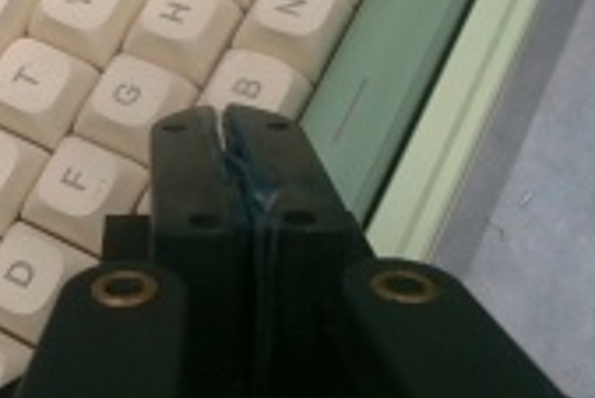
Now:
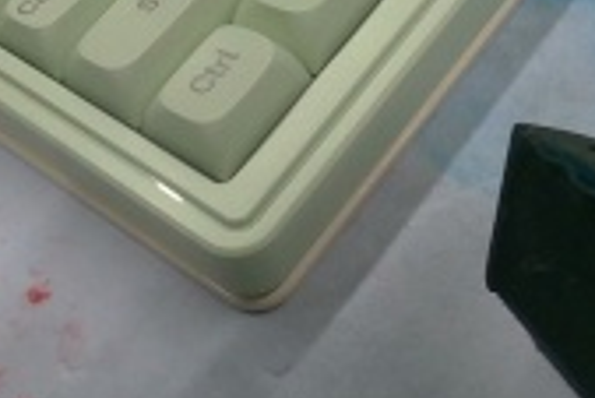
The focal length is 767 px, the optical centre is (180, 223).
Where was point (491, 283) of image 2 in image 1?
out of view
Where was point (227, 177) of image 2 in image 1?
out of view
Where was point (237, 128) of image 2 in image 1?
out of view
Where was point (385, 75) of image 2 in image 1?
out of view
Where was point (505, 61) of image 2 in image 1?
out of view
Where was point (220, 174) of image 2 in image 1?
out of view
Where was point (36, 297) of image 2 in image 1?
out of view
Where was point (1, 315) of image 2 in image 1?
out of view
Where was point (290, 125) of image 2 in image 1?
out of view
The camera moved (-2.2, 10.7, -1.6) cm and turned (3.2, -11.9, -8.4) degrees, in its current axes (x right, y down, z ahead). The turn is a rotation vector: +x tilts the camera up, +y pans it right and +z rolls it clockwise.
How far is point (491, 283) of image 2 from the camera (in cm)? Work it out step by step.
Match in image 1: out of view, so can't triangulate
Depth ~ 11.4 cm
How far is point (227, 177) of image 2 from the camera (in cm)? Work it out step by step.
Match in image 1: out of view, so can't triangulate
Depth ~ 11.8 cm
